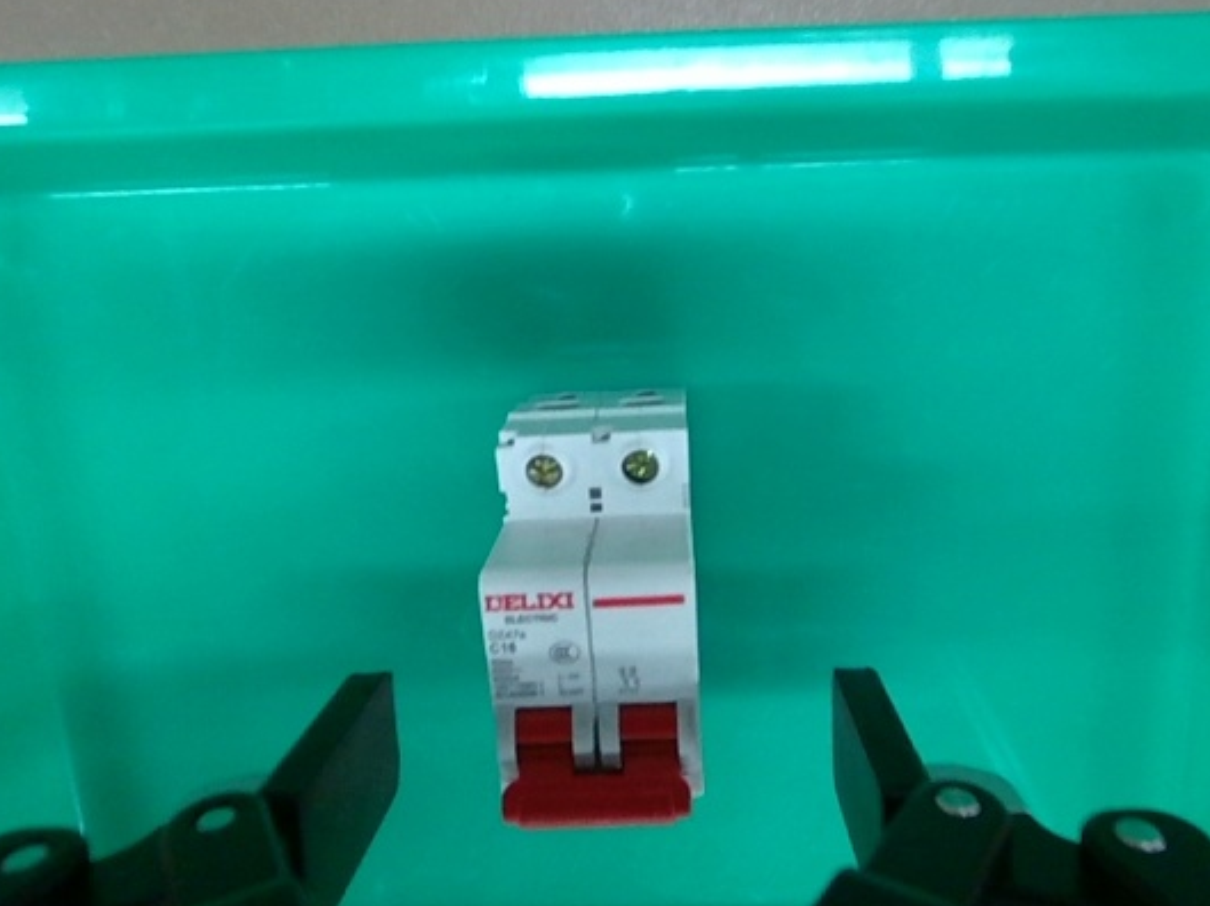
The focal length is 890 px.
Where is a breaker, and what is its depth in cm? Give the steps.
Pixel: (586, 584)
Opposite edges: (484, 613), (694, 604)
Span in pixels = √((694 − 484)² + (613 − 604)²) = 210 px
Actual span ≈ 3.5 cm
Depth = focal length × actual span / span in pixels = 890 × 3.5 / 210 = 14.8 cm
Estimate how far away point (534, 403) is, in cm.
18.9
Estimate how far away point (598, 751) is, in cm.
14.7
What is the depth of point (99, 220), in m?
0.195
